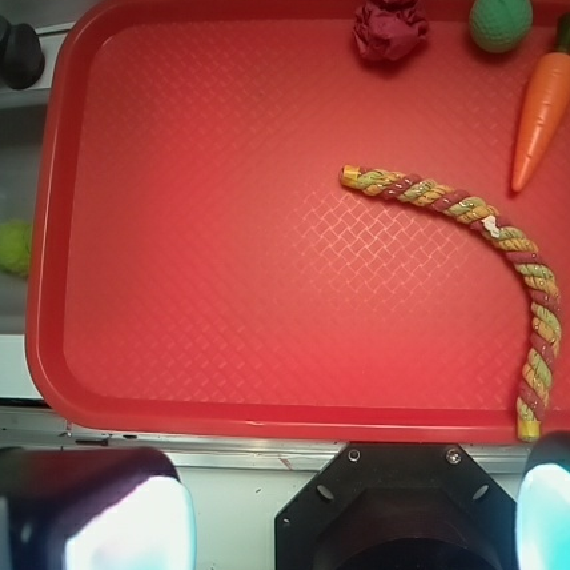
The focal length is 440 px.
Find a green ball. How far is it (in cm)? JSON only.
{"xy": [501, 19], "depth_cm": 26.4}
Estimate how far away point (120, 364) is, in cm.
28.7
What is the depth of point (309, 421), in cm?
26.4
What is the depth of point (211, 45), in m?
0.303
